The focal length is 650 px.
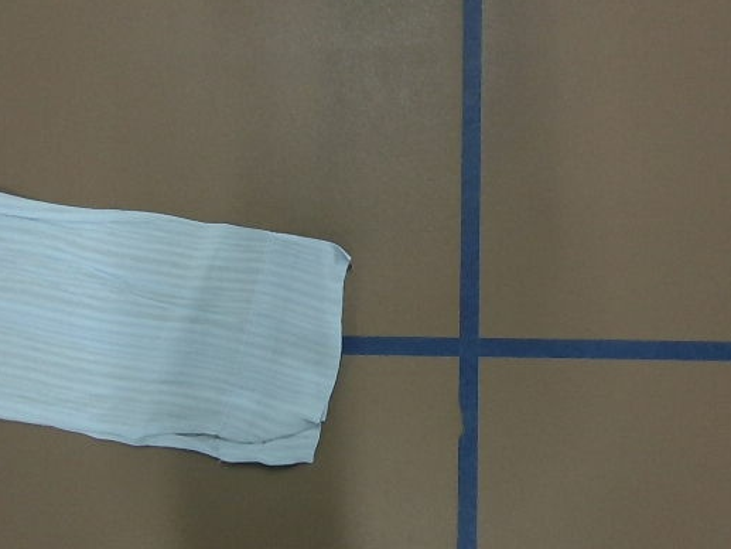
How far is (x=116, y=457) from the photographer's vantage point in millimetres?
341

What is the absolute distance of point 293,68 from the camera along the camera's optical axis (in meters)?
0.355

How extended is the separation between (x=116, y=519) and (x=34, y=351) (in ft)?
0.324

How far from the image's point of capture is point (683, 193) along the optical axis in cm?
34.1

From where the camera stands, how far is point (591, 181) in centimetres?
34.3

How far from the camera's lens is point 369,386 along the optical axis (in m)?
0.339

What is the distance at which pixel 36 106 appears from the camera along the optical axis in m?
0.358

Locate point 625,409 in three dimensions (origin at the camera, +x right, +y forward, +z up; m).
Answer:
(0.132, 0.333, -0.069)

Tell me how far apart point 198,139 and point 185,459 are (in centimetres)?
17.0

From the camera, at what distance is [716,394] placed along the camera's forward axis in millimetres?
332

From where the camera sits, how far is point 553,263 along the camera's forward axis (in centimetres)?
34.0

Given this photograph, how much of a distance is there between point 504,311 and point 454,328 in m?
0.027

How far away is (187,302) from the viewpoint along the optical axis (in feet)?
1.125

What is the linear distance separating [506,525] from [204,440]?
0.161 meters

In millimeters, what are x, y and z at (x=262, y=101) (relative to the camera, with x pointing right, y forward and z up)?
(-56, 354, 93)

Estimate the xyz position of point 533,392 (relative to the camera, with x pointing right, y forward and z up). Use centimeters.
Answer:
(8.6, 33.5, -6.1)

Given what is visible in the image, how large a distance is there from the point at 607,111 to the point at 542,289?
10.0cm

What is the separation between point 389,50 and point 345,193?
0.265 feet
